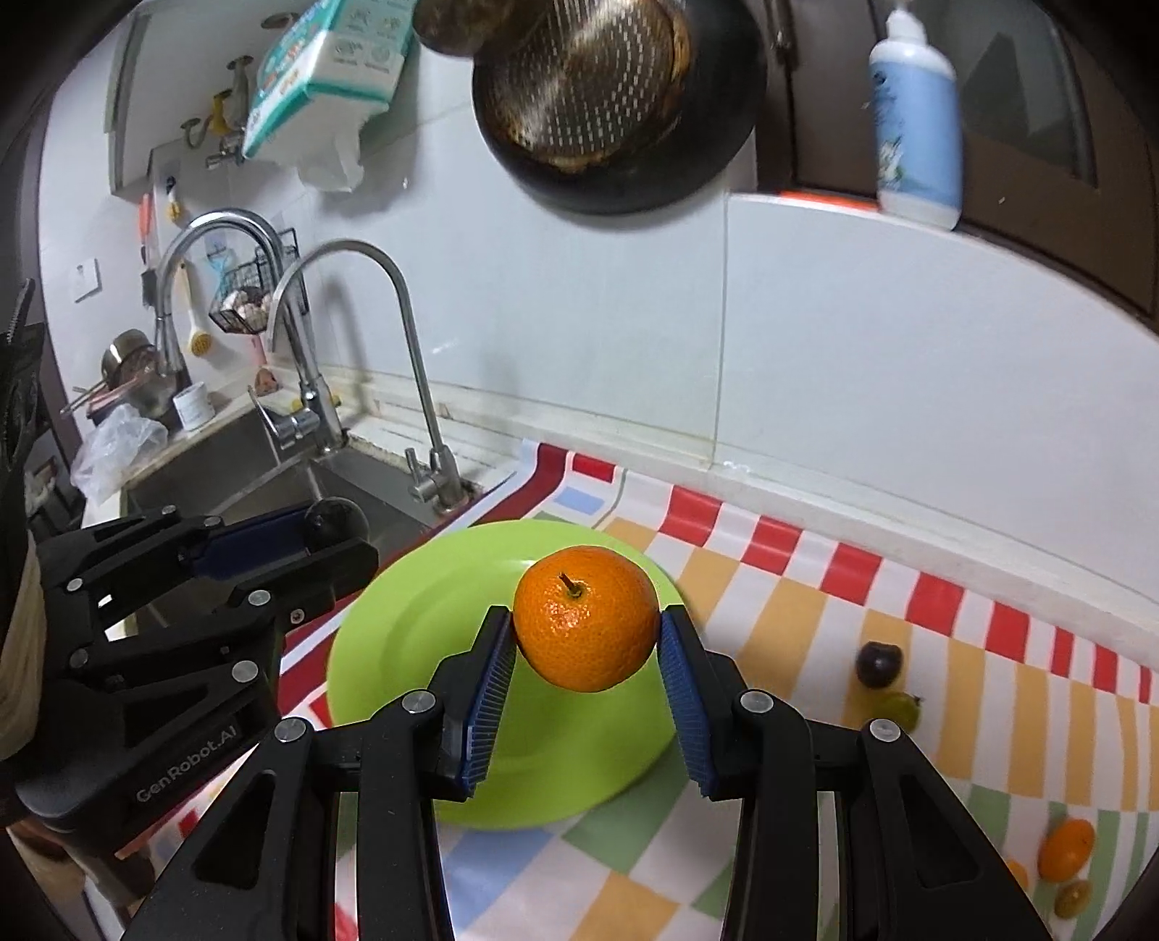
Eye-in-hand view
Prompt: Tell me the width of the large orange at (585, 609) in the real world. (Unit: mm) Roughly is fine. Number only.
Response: 37

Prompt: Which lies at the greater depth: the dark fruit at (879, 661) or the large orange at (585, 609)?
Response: dark fruit

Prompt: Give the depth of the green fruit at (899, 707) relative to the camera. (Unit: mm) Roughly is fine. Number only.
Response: 179

